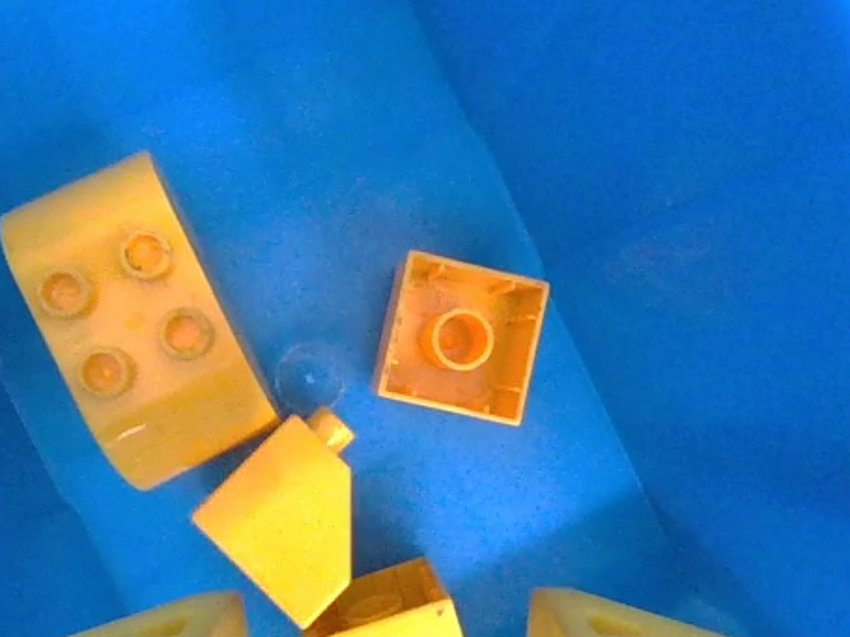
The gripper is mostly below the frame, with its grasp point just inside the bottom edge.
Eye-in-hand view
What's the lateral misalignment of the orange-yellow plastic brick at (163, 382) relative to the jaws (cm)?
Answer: 4.1 cm to the left
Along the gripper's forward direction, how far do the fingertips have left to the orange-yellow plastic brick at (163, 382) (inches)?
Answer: 2.0 in
